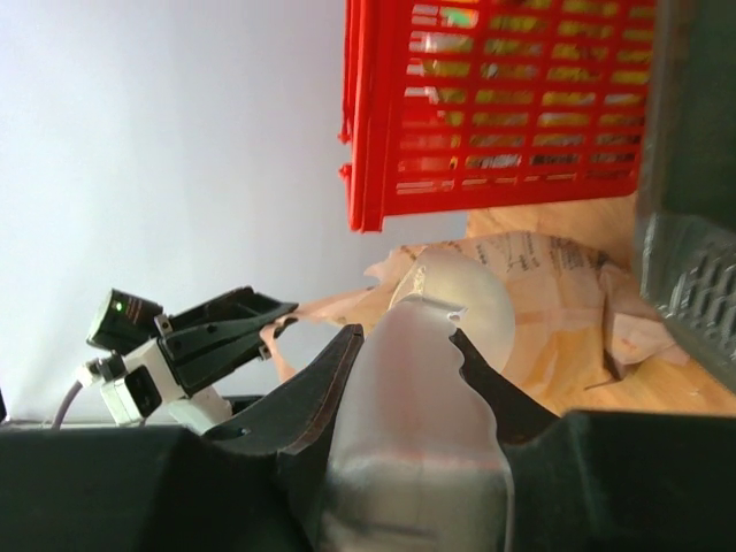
Operator: Need to know if point (x=268, y=214) is further from the camera than point (x=506, y=154). (yes/no)
Robot: yes
Operator: Give me the range from the camera to point (x=689, y=274). [centimeters] No need to be exact.
Robot: 24 cm
Operator: Tell me which of point (x=28, y=375) and point (x=245, y=351) sits nearer to the lens.
Robot: point (x=245, y=351)
